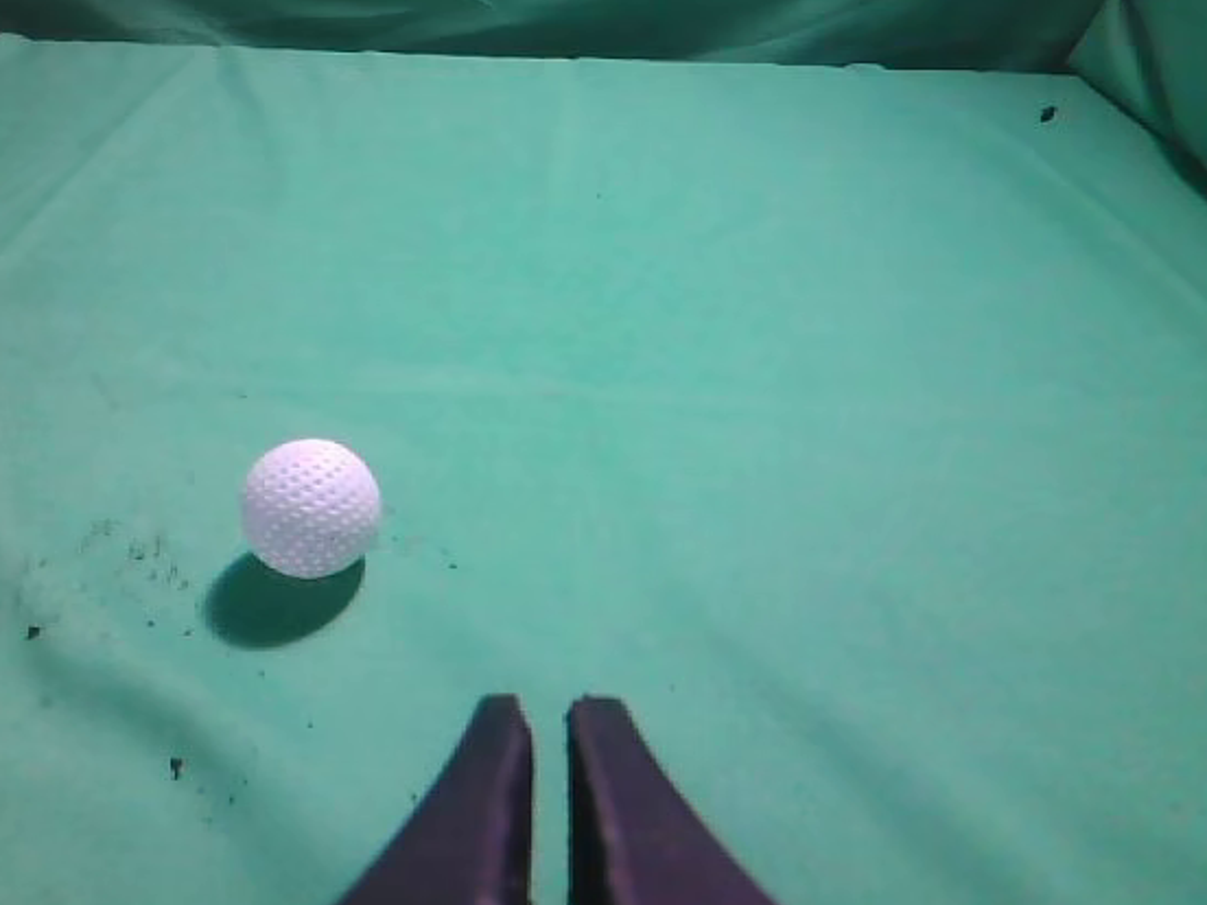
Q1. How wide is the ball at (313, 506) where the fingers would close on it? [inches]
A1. 1.5

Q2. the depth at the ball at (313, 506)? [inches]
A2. 11.6

